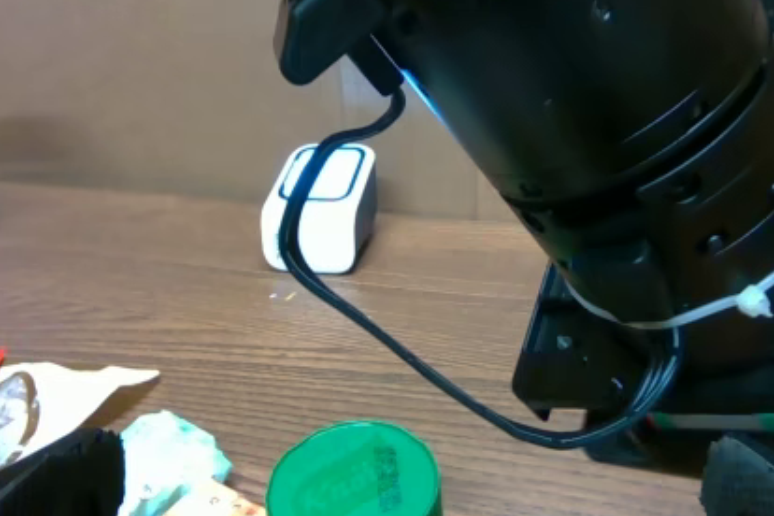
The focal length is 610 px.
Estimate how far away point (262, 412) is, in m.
0.390
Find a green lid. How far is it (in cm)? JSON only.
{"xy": [354, 503], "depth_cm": 22.0}
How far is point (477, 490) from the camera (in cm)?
32.4
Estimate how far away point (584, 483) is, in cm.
32.5
